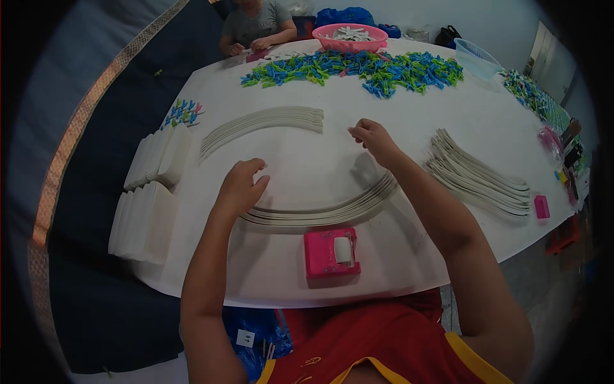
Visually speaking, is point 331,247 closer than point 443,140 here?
Yes

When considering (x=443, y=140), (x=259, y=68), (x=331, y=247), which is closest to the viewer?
(x=331, y=247)

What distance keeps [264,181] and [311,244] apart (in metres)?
0.163

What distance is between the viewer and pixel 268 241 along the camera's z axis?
429 millimetres

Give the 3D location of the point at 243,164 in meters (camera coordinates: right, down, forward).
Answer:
(-0.132, -0.061, 0.396)

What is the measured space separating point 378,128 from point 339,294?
0.369 metres

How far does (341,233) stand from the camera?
1.288 ft

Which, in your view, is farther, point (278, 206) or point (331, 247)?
point (278, 206)

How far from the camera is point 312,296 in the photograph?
380mm

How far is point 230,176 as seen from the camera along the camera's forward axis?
0.377m

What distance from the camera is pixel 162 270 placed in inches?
17.01

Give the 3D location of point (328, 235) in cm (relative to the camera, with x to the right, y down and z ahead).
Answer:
(4.5, 8.5, 39.2)

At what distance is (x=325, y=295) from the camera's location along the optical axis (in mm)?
378

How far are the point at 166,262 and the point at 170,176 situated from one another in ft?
0.889

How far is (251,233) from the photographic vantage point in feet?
1.450

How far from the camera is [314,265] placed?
1.207ft

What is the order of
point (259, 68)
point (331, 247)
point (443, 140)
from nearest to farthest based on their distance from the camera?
point (331, 247) < point (443, 140) < point (259, 68)

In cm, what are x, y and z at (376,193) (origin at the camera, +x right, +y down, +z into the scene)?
(16.3, -0.1, 43.5)

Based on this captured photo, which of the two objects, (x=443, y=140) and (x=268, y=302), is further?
(x=443, y=140)

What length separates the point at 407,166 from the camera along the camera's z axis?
1.168ft

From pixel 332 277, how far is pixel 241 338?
747 mm

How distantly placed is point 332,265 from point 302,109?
45.0 cm

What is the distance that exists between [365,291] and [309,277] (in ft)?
0.416
